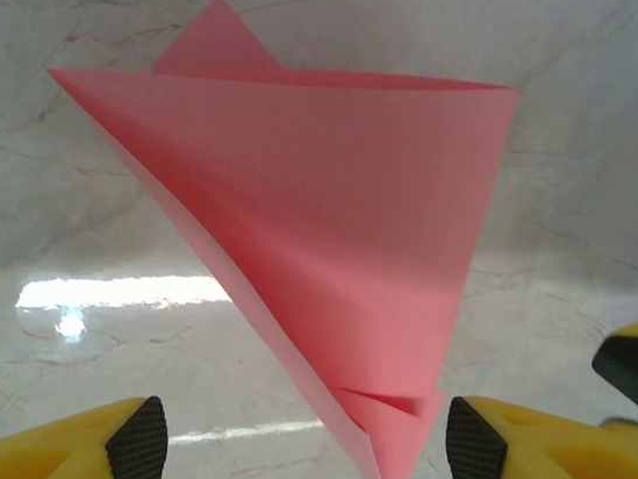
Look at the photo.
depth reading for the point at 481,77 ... 5.3 in
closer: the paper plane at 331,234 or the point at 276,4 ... the point at 276,4
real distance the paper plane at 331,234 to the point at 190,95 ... 2.2 in
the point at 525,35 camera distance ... 5.3 in
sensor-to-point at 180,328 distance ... 5.2 in
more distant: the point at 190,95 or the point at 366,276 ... the point at 366,276
